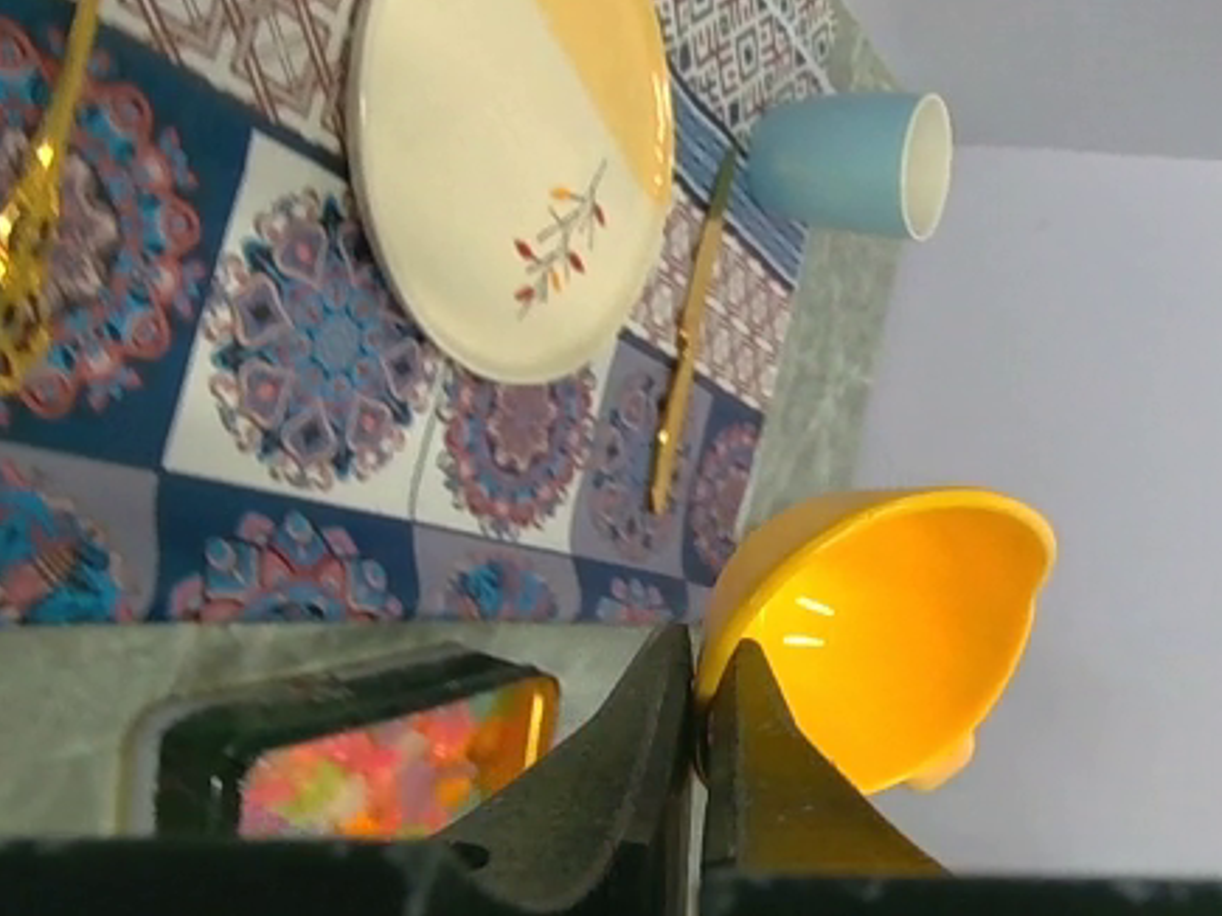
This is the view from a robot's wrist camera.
What is the true length of the blue cup at (846, 155), not its size in pixels? No need to be exact.

0.12 metres

Say the depth of the gold spoon at (686, 366). No need to be exact.

0.63 metres

How wide should I open the fingers to get around the blue cup at (846, 155)? No need to be exact.

0.08 metres

Checking: how far is the blue cup at (846, 155) from the candies at (380, 757)? No need to be exact.

0.40 metres

Give me the depth of the blue cup at (846, 155). No need to be exact.

0.62 metres

Work out how far the scoop at (889, 619) is from the camera's viewpoint. No need to be exact.

0.18 metres

